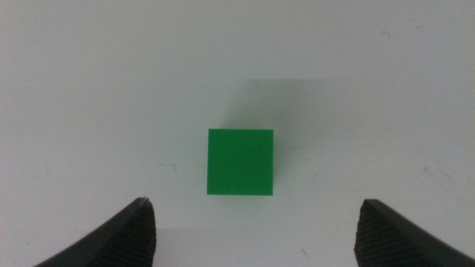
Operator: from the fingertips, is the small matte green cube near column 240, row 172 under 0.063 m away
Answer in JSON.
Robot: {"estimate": false}
